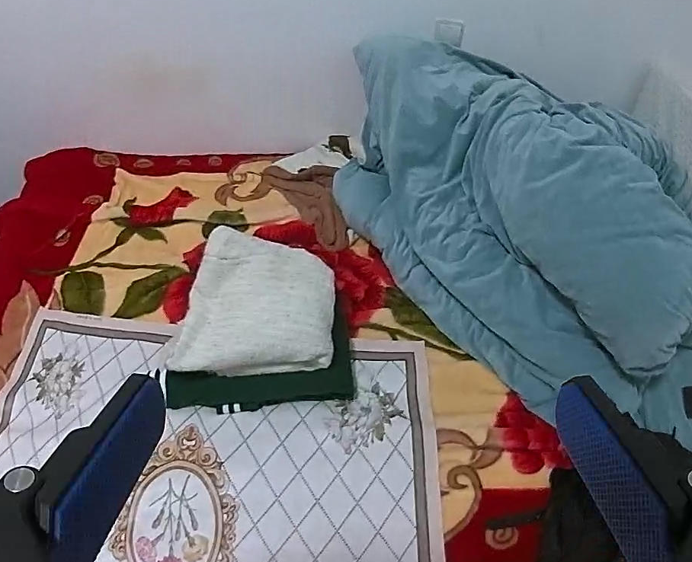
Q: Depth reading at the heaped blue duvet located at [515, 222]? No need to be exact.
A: 0.83 m
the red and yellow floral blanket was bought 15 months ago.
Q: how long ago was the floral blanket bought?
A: it was bought 15 months ago.
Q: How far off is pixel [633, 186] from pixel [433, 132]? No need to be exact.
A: 0.46 m
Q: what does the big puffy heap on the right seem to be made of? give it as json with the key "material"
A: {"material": "soft fabric"}
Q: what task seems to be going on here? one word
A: folding
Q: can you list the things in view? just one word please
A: bedding
